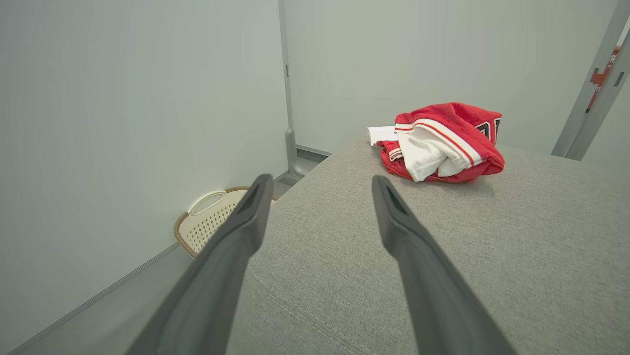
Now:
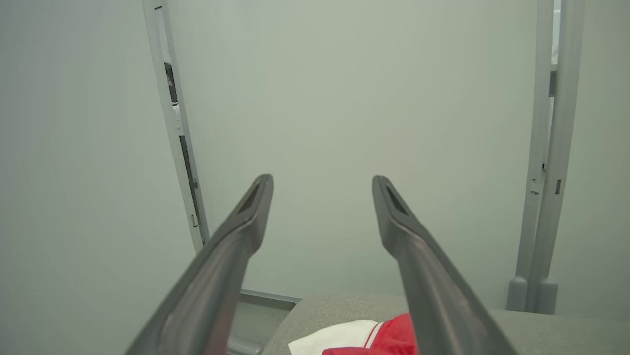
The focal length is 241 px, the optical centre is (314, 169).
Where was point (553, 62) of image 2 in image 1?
out of view
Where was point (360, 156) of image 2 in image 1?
[437, 29]
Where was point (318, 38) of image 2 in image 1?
out of view
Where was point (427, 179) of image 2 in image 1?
[496, 57]
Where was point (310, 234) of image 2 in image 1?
[373, 104]
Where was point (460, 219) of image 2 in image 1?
[516, 100]
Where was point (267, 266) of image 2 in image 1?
[329, 130]
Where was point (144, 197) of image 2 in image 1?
[256, 37]
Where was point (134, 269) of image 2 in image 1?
[246, 93]
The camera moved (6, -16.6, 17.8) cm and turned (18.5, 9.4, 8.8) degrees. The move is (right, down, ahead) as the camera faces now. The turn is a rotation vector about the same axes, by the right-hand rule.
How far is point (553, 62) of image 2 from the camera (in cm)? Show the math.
Match in image 1: out of view, so can't triangulate
Estimated depth ≈ 48.6 cm
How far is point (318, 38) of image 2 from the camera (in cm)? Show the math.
Match in image 1: out of view, so can't triangulate
Estimated depth ≈ 62.4 cm
